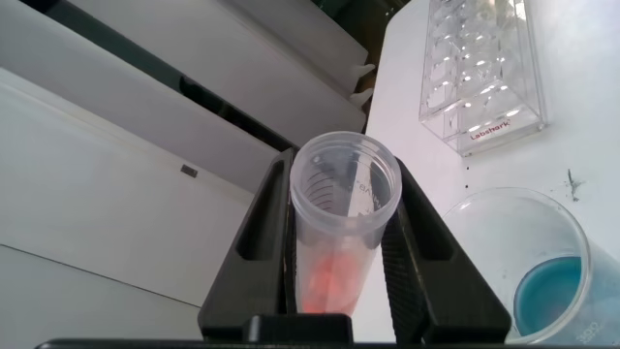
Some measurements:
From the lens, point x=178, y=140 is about 106.6 cm away.
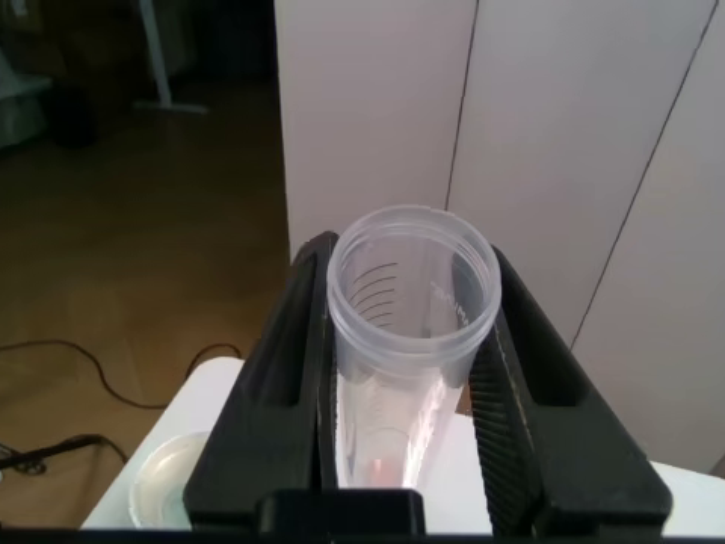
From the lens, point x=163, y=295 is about 172.1 cm away.
